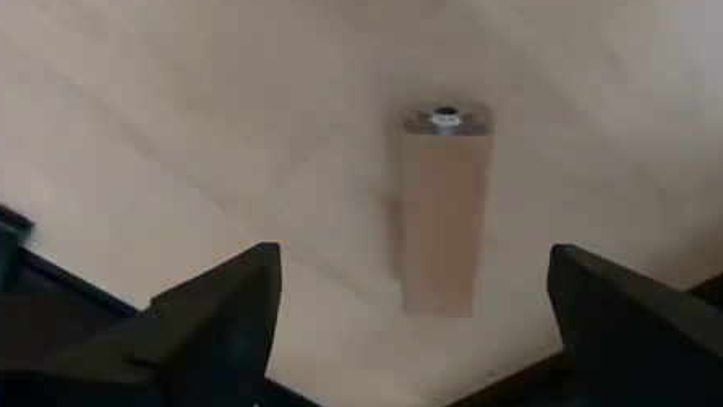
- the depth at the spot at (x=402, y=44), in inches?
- 5.3 inches
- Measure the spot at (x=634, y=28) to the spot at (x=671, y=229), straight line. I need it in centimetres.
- 6.9 centimetres
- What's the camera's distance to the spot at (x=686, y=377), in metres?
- 0.068 metres
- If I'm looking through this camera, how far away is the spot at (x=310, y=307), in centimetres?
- 21.2 centimetres
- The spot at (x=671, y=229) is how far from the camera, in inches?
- 6.3 inches
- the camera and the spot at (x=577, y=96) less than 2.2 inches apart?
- no
